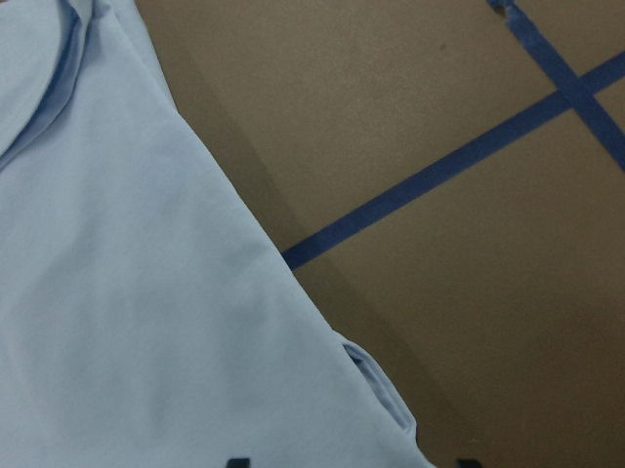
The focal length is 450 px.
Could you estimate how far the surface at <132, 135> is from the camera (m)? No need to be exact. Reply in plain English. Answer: Estimated at 0.24 m.
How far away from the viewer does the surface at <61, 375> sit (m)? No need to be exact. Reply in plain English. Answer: The camera is 0.22 m from the surface at <61, 375>.
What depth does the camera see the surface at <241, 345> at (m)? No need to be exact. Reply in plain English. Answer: I'd say 0.20 m.
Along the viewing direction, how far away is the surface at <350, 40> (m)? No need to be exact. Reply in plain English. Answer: Maybe 0.22 m.
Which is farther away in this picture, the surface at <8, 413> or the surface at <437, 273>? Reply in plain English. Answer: The farther one is the surface at <8, 413>.
